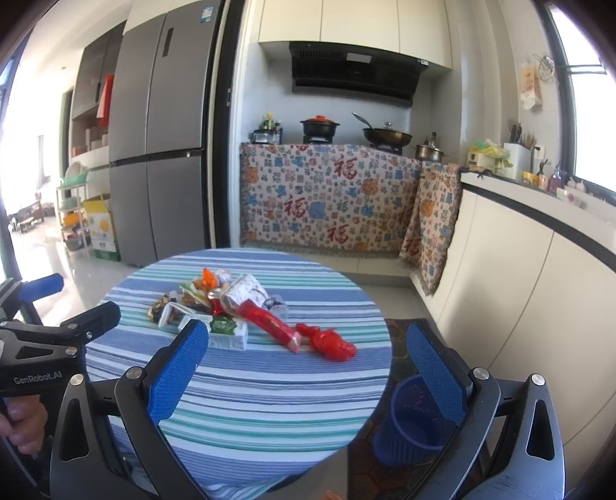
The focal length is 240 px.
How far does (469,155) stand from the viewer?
103.6 centimetres

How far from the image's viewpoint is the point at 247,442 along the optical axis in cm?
21.2

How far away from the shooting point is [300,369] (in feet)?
1.098

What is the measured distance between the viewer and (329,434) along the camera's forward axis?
231 mm

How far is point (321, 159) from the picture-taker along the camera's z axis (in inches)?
42.68

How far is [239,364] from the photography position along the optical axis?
1.087 feet

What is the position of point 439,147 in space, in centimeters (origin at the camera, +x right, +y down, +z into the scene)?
(92.4, -73.3, 132.6)

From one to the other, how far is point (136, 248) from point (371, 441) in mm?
1657

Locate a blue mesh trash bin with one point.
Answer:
(412, 419)

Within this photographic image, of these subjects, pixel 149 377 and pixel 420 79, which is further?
pixel 420 79

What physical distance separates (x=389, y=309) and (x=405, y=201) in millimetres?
587

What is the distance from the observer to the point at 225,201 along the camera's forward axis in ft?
3.741

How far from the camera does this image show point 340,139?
1.544 meters

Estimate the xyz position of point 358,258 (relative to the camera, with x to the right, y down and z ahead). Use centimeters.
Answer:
(29.5, 2.9, 132.3)

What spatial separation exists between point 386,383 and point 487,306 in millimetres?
564

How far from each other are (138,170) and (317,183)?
41.78 inches

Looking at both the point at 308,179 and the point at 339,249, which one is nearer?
the point at 308,179
